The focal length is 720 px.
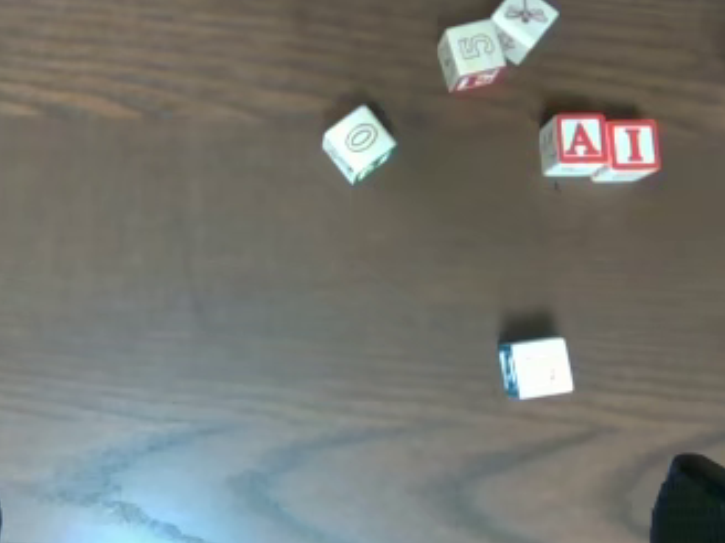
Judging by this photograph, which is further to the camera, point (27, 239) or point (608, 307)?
point (608, 307)

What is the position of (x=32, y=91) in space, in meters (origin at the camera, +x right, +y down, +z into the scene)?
(-0.203, -0.111, 0.423)

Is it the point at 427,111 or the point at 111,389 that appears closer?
the point at 111,389

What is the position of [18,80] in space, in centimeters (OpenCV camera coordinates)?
(-21.2, -11.8, 42.3)

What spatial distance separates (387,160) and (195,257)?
130 millimetres

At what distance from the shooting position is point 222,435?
1.354ft

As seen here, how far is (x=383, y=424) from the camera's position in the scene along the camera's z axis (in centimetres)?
42.2

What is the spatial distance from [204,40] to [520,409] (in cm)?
29.4

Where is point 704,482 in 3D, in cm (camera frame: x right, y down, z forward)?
(4.0, 2.5, 8.9)

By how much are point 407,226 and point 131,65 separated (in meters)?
0.20

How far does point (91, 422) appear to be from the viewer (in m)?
0.41

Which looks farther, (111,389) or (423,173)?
(423,173)

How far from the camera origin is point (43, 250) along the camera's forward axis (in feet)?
1.36

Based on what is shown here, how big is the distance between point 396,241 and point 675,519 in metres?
0.34

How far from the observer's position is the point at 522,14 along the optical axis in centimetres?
42.5

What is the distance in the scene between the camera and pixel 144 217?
0.42 m

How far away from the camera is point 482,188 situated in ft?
1.45

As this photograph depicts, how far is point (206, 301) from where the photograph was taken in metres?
0.42

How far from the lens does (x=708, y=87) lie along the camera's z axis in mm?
463

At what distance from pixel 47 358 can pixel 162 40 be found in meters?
0.20

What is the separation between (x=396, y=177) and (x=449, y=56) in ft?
0.26
